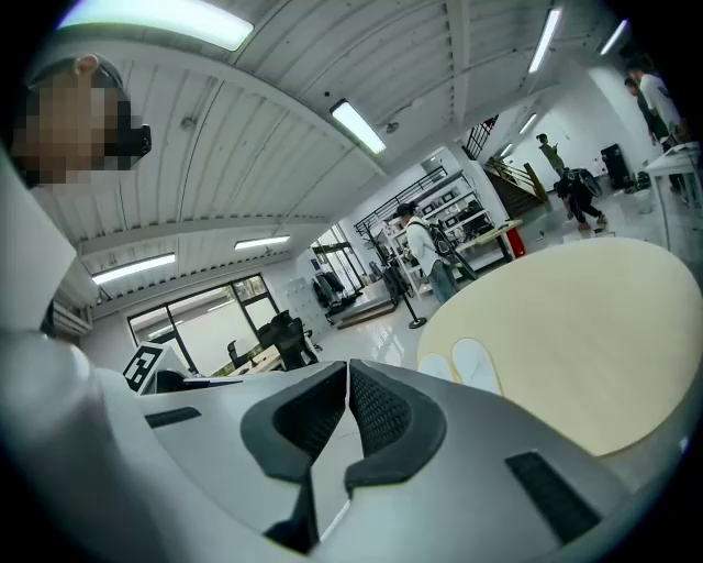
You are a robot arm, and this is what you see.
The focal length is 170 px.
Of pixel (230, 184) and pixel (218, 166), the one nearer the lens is pixel (218, 166).
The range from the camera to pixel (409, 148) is 3.1 meters.
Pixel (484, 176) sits 3.8 meters from the camera.
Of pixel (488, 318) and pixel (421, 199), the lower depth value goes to pixel (488, 318).
